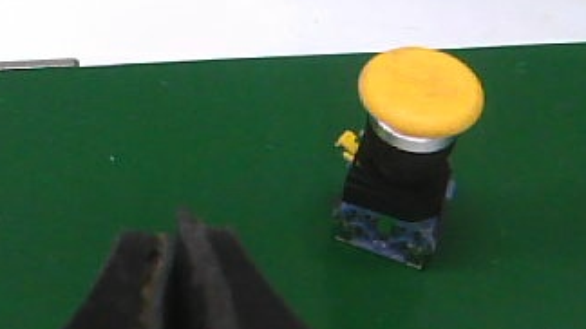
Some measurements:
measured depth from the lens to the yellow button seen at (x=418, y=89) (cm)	28.7
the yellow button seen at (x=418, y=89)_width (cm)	3.8
